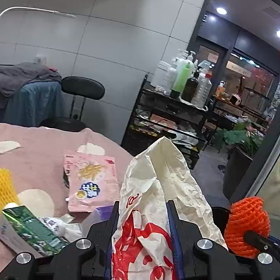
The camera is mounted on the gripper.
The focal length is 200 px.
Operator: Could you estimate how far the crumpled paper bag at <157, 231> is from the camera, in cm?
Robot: around 9.7 centimetres
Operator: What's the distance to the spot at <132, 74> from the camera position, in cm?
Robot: around 136.3 centimetres
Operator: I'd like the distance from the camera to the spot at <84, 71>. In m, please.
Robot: around 1.372 metres
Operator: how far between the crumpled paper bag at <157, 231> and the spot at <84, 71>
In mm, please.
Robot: around 1451 millimetres
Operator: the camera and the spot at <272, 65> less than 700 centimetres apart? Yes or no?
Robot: yes
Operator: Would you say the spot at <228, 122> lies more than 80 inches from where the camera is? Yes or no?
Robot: yes
